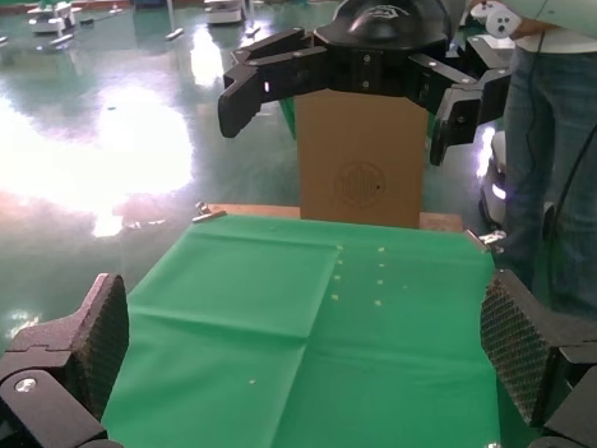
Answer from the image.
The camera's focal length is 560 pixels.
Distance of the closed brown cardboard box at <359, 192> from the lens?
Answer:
About 186 centimetres
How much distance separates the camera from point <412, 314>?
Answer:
About 89 centimetres
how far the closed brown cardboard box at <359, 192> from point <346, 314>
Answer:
About 102 centimetres
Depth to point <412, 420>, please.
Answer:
About 70 centimetres
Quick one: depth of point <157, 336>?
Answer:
About 81 centimetres
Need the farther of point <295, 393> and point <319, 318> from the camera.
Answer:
Point <319, 318>
